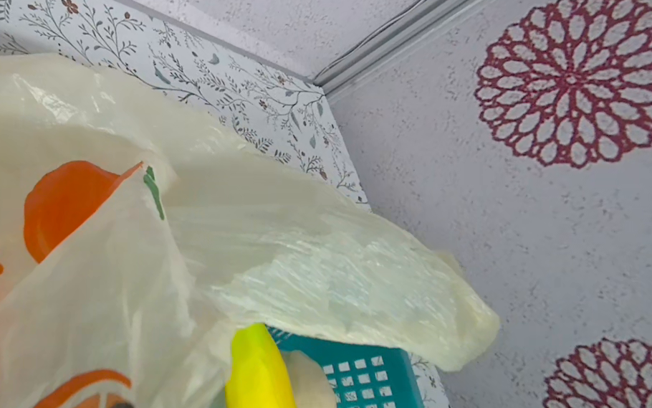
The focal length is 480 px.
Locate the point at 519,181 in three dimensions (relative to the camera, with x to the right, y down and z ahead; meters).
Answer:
(0.236, -0.034, 0.773)

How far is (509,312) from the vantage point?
0.77 m

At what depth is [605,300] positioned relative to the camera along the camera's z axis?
726 mm

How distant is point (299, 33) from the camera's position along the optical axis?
75.4 centimetres

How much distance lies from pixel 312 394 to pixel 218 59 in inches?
15.53

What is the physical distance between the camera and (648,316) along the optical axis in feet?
2.33

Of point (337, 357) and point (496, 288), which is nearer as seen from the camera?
point (337, 357)

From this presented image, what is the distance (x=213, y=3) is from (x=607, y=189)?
0.52 m

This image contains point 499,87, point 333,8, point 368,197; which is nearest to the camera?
point 333,8

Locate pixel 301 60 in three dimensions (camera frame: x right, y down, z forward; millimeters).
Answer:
(-42, -222, 819)

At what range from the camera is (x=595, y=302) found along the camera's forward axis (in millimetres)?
732

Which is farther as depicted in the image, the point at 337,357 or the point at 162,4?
the point at 162,4

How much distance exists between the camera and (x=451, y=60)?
2.701ft

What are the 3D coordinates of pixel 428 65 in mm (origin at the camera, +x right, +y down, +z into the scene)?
(146, -204, 838)

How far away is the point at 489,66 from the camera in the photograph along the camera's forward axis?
2.618 feet

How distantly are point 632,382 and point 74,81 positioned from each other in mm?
705

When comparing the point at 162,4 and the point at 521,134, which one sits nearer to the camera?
the point at 162,4

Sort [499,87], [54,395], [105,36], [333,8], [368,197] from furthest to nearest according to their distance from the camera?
[368,197] > [499,87] > [333,8] > [105,36] > [54,395]

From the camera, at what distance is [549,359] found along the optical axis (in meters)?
0.75

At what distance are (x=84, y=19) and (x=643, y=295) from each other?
0.68 meters

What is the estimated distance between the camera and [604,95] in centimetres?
73.7

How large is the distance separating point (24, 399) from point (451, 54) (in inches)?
31.60

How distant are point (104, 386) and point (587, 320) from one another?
2.346ft
